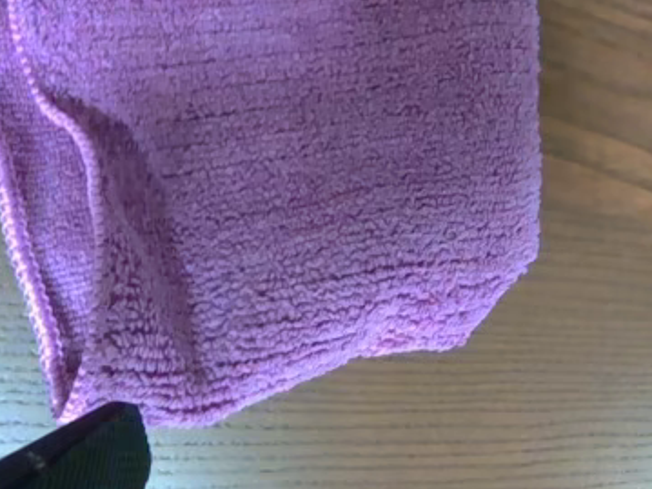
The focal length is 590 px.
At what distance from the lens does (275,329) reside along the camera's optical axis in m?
0.146

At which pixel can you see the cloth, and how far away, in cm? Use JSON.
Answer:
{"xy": [278, 153], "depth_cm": 15.8}

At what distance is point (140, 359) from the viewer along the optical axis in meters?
0.131

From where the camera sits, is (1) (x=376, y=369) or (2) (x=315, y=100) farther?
(1) (x=376, y=369)

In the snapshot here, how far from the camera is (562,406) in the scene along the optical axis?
22.4 cm

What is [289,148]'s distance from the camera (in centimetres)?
15.8

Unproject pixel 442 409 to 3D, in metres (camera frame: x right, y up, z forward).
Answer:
(0.042, -0.060, 0.211)

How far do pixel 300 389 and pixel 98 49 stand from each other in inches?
4.56

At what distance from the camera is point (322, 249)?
15.2 centimetres

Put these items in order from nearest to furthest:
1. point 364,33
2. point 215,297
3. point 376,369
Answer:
point 215,297
point 364,33
point 376,369

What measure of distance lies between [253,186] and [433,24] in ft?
0.233

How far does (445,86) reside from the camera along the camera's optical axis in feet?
0.545

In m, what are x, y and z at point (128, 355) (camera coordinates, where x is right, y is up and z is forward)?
(-0.041, -0.023, 0.130)

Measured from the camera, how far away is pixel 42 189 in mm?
155

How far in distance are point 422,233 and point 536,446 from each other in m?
0.118

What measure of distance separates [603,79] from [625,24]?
2.4 cm

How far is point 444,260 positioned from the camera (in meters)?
0.160

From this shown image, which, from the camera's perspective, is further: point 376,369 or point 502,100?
point 376,369
